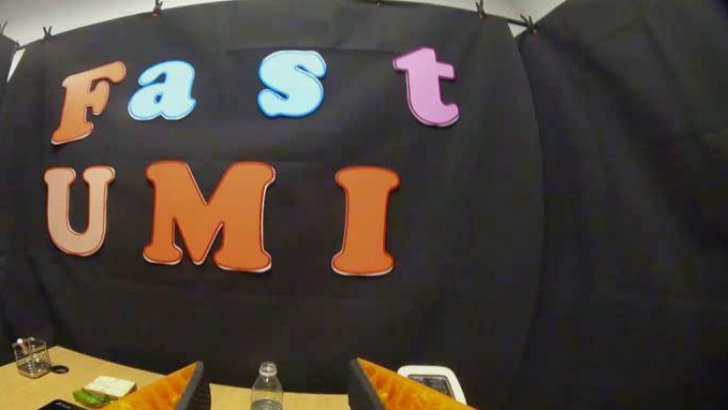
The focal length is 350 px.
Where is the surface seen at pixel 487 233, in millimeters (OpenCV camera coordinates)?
(319, 77, 835)

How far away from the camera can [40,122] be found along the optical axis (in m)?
0.66

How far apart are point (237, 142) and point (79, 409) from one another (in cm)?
76.0

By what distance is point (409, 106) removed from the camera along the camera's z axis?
817 millimetres

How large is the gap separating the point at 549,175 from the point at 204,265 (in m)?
0.95

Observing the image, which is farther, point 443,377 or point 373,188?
point 373,188

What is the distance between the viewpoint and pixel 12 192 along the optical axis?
1.962 ft

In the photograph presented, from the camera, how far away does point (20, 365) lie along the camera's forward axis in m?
0.38

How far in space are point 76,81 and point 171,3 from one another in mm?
439

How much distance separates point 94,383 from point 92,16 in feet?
4.38

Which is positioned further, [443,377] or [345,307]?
[345,307]

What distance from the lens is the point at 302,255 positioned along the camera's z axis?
30.54 inches

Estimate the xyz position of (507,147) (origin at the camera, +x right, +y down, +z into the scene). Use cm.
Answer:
(39.3, -17.0, 85.4)

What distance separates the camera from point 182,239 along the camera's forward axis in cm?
73.4

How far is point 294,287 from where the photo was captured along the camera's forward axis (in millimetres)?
772

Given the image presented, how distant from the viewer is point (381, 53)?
81.6 cm

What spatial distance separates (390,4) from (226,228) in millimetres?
836

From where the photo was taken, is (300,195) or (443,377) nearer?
(443,377)

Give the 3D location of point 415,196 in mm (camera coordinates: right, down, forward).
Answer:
(124, -22, 812)

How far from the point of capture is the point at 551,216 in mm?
855

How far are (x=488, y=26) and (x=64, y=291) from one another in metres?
1.55
